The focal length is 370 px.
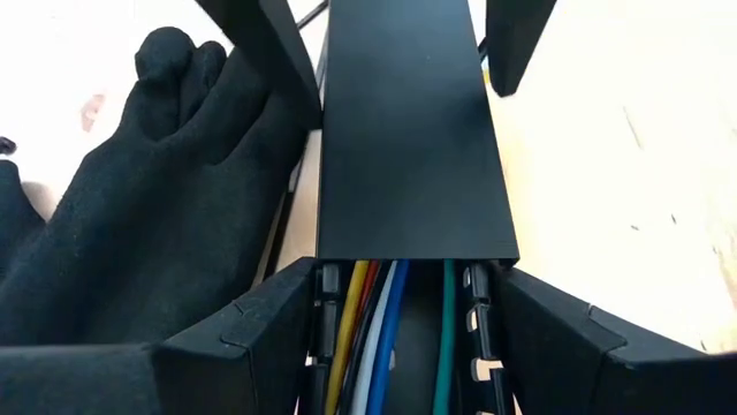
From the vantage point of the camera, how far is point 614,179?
0.515 feet

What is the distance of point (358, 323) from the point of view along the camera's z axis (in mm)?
96

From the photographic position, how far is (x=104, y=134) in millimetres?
170

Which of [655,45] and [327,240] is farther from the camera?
[655,45]

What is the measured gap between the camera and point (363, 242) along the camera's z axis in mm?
90

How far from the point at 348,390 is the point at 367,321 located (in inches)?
0.66

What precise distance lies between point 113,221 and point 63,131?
0.081 meters

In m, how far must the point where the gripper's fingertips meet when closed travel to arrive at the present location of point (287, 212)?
0.063

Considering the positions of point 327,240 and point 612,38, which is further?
point 612,38

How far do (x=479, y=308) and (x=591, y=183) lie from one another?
0.327 ft

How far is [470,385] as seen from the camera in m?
0.093

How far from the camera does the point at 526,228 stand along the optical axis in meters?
0.147

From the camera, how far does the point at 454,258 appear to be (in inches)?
3.50

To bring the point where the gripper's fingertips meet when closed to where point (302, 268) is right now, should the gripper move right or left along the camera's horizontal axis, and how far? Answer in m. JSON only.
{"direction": "left", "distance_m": 0.028}

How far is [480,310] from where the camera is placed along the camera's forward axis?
0.090 m

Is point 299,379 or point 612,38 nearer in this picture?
point 299,379

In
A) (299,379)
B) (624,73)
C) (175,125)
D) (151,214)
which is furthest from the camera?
(624,73)

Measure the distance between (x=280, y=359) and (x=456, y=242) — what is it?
0.047m

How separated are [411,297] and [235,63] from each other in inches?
5.07

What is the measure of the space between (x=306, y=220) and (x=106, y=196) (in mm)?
70

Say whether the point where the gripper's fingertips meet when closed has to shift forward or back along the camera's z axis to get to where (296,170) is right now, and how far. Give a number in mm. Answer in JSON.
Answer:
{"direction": "forward", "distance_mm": 50}

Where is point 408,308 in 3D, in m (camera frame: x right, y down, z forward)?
(0.010, 0.026, 0.103)

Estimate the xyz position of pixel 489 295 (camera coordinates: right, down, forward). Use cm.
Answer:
(3.0, 2.1, 9.5)

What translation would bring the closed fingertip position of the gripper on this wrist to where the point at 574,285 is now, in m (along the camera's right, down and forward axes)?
(0.065, 0.008, 0.028)

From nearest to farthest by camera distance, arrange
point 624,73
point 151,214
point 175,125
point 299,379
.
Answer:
1. point 299,379
2. point 151,214
3. point 175,125
4. point 624,73

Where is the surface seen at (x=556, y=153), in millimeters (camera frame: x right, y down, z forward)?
(81, -26, 163)

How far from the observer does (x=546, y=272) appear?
5.50 inches
